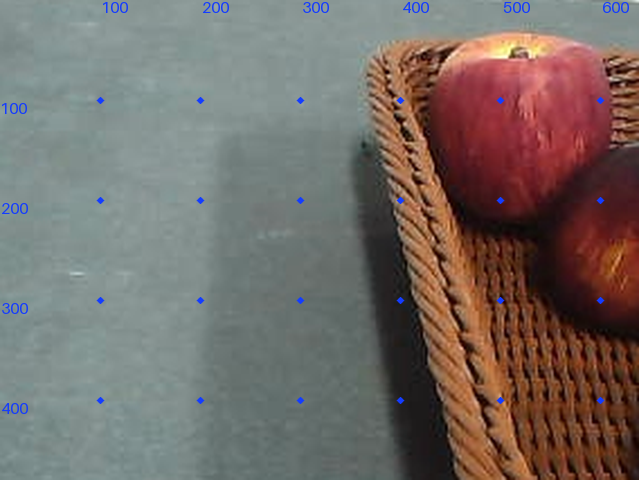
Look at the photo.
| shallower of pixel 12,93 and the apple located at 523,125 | apple located at 523,125 |
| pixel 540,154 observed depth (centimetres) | 37.2 |
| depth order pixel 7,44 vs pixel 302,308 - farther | pixel 7,44 |
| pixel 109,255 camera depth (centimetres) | 38.0 |
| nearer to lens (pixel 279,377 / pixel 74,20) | pixel 279,377 |
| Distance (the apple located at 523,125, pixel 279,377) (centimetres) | 12.8 |
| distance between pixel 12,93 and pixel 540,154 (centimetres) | 26.3 |
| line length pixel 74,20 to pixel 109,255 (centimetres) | 25.7 |
